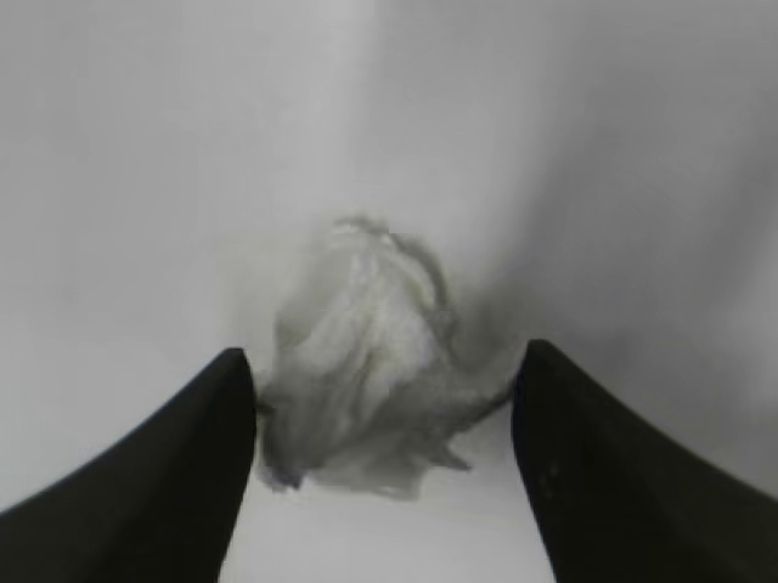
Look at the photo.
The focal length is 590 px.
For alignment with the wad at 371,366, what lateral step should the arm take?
Should be 0.003m to the left.
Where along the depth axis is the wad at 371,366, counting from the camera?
I'd say 0.121m.
